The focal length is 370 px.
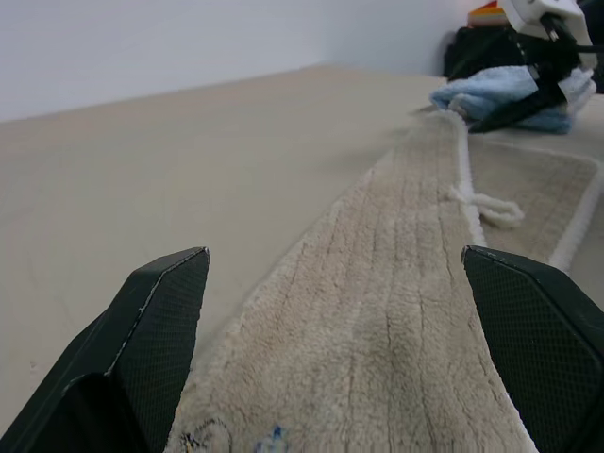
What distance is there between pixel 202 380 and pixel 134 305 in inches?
2.92

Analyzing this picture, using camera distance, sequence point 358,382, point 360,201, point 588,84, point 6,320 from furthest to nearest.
point 588,84 → point 360,201 → point 6,320 → point 358,382

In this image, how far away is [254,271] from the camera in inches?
7.77

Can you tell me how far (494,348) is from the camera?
0.087 m

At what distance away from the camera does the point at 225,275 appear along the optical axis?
7.79 inches

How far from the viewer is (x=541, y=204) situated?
24.7 centimetres

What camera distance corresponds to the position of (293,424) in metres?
0.117

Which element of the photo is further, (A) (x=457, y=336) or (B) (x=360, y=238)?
(B) (x=360, y=238)

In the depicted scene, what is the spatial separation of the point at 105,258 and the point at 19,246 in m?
0.068

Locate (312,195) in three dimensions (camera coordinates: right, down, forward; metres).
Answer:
(0.008, -0.024, 0.280)

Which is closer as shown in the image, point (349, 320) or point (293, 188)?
point (349, 320)

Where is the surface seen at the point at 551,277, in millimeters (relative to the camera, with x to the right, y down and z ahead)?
(50, 10, 73)

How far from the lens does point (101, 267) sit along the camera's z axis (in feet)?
0.703

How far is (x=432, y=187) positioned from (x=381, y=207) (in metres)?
0.047

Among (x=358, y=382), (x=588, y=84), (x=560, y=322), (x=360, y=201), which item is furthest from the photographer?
(x=588, y=84)

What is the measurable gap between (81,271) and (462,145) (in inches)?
12.36

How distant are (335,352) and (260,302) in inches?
1.72

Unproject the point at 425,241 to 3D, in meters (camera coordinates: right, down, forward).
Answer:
(0.068, 0.008, 0.206)

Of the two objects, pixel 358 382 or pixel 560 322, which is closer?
pixel 560 322

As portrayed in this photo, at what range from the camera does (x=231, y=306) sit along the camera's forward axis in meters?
0.173

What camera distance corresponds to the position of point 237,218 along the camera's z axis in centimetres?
25.5

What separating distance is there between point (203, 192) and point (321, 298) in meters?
0.169

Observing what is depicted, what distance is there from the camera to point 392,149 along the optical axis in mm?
340
